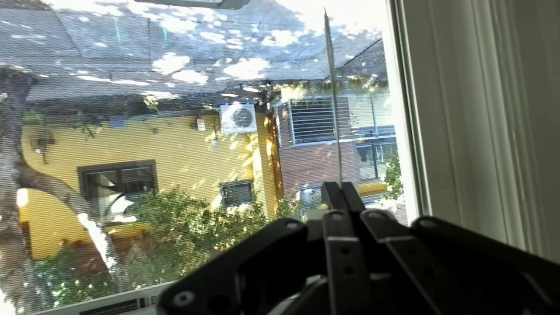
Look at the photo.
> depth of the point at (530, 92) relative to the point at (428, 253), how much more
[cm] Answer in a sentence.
The depth of the point at (530, 92) exceeds that of the point at (428, 253) by 22.1 centimetres.
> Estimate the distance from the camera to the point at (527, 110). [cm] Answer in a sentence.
From the lens, the point at (527, 110) is about 31.5 centimetres away.
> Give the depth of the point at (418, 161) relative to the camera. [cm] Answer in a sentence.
Along the camera's viewing axis, the point at (418, 161) is 34.0 centimetres out.
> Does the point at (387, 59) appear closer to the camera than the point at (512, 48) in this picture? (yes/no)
no
